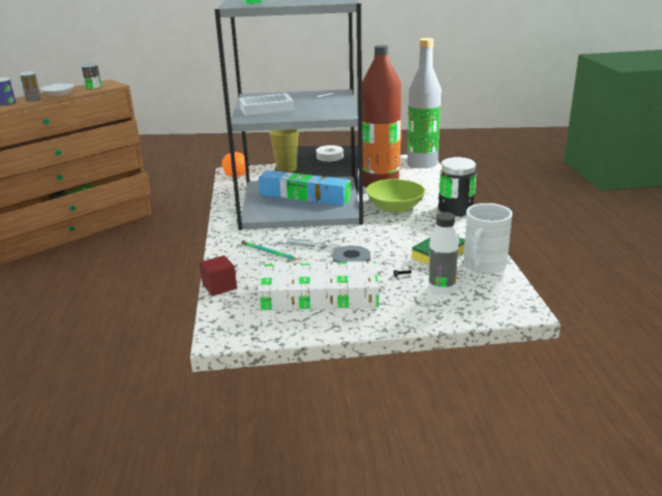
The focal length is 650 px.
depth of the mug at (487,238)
That's 110 centimeters.

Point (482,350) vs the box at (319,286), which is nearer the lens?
The box at (319,286) is nearer the lens.

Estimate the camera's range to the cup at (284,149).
157 centimeters or so.

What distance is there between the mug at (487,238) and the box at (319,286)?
About 30 centimeters.

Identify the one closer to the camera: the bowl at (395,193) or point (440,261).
Should be point (440,261).

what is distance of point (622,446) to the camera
It's roughly 186 centimeters from the lens.

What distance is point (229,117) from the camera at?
Around 121 centimeters.

